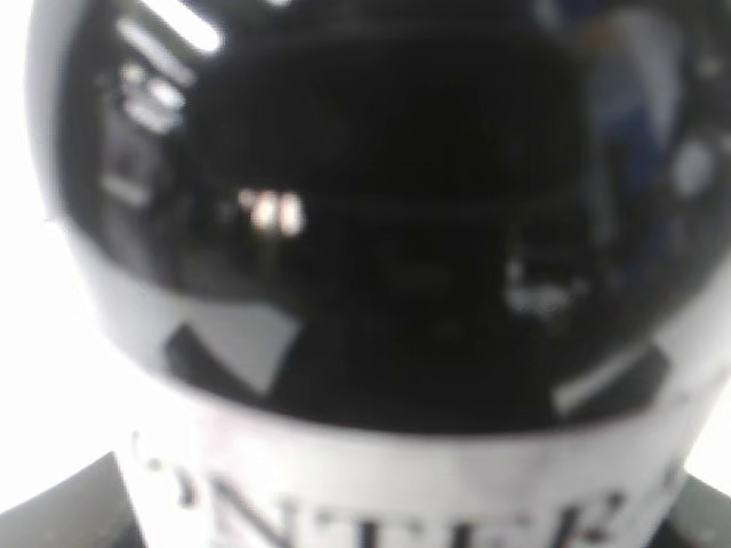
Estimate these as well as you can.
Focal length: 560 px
How far does the camera sit from the spot at (57, 522)? Use cm.
Answer: around 6.5 centimetres
